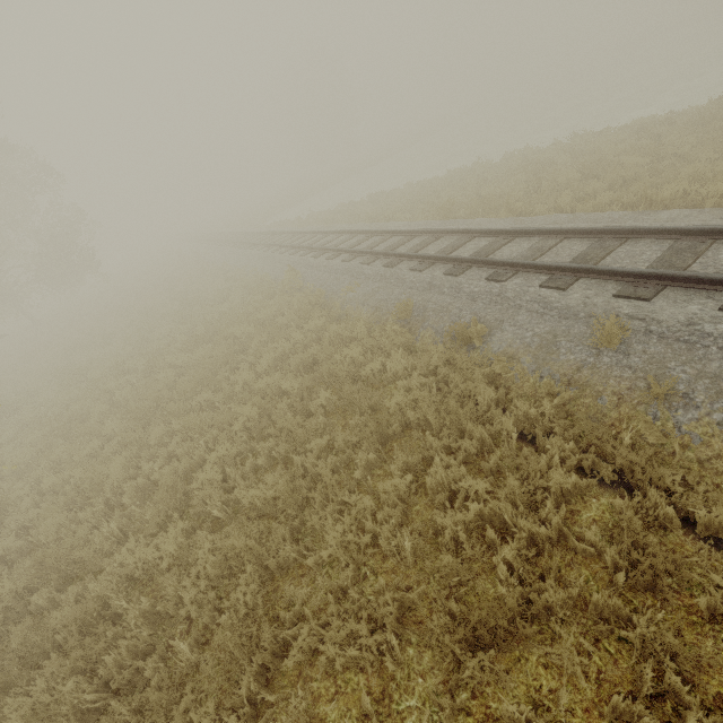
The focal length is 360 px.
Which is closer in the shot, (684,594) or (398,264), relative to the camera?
(684,594)

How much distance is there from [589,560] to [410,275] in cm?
710

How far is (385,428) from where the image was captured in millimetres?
5465

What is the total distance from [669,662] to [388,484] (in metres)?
2.72

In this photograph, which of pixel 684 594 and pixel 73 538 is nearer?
pixel 684 594

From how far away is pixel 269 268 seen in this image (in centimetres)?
1612

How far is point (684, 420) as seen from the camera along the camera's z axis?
12.8 feet

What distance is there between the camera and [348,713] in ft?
10.5

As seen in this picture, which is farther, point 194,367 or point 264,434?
point 194,367

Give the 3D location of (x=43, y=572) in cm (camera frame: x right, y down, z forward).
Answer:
(-481, 318, 546)

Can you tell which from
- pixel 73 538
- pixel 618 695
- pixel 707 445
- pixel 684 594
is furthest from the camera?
pixel 73 538

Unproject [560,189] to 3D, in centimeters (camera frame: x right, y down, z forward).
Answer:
(661, -571, 1198)

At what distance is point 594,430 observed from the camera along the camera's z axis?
406 cm

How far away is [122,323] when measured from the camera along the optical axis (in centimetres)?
1791

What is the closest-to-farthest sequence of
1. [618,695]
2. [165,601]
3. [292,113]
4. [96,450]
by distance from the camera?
1. [618,695]
2. [165,601]
3. [96,450]
4. [292,113]

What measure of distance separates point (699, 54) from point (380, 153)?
107 ft

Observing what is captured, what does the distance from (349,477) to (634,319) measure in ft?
15.2

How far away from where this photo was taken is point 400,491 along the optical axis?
455 cm

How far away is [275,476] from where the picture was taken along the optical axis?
5.71m

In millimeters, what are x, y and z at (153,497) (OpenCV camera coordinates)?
(-3649, 2383, 6328)
